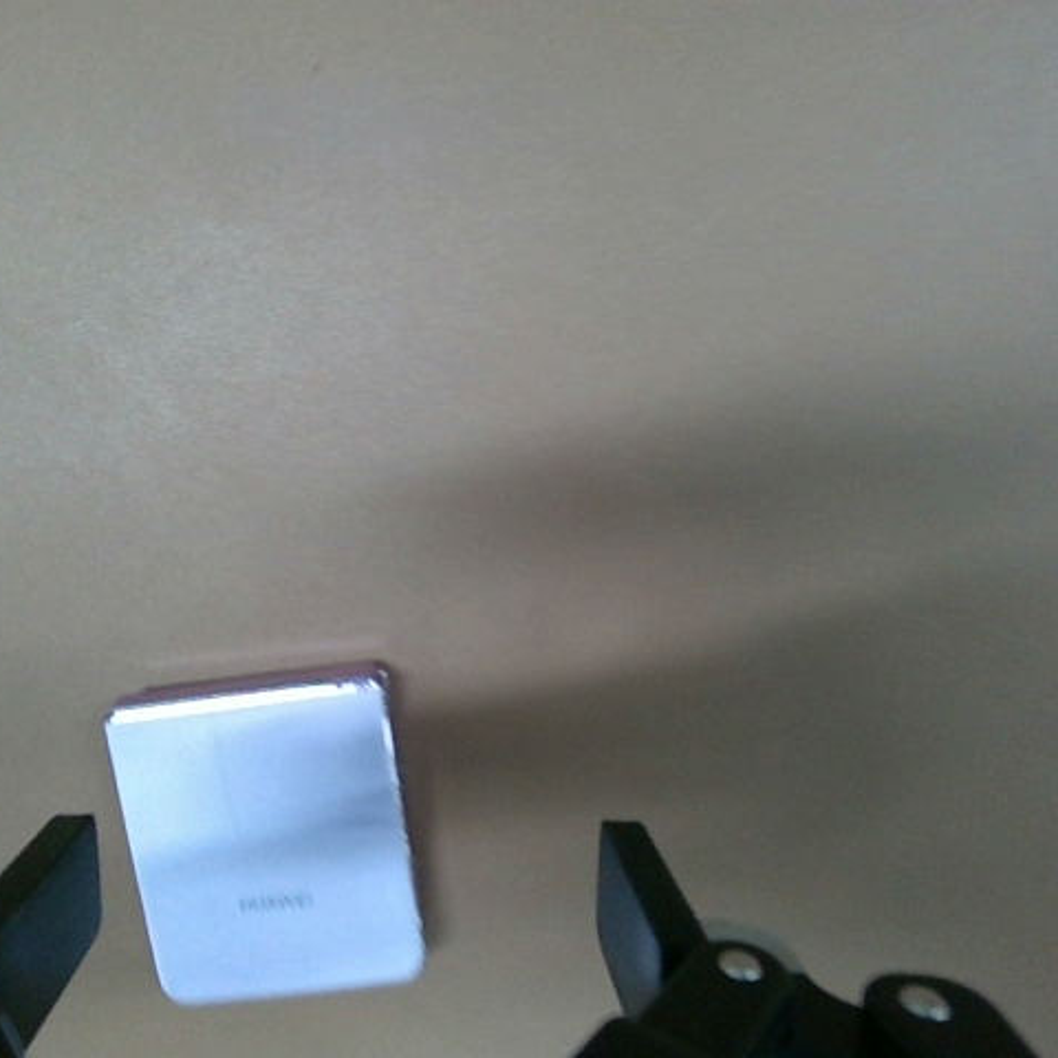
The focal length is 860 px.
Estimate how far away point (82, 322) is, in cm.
22.3
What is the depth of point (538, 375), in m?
0.216
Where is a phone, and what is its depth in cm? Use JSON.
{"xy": [258, 783], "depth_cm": 22.2}
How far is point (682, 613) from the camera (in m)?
0.222
